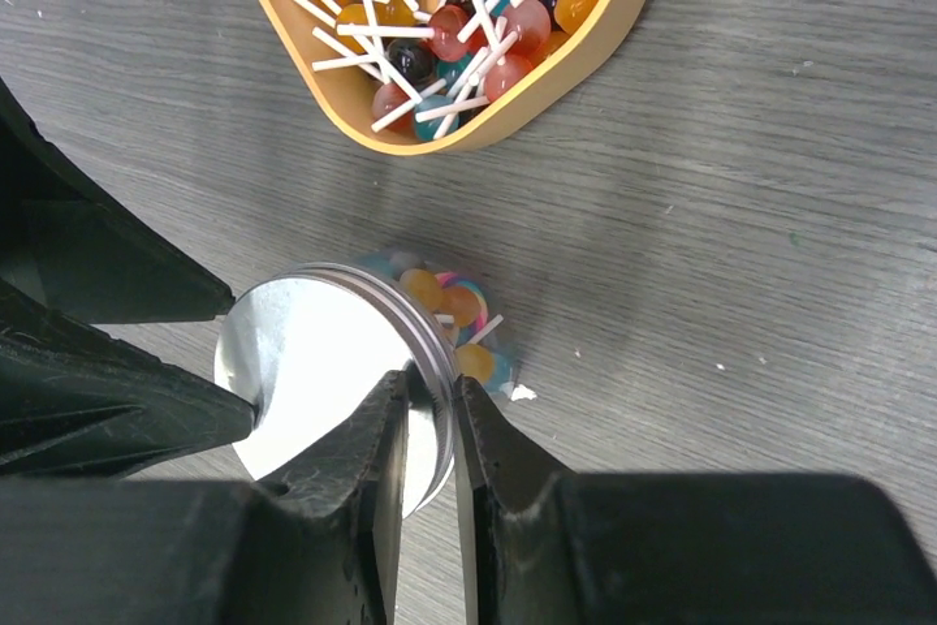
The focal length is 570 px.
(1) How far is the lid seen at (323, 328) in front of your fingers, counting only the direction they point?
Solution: 2 cm
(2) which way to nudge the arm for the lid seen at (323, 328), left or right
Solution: left
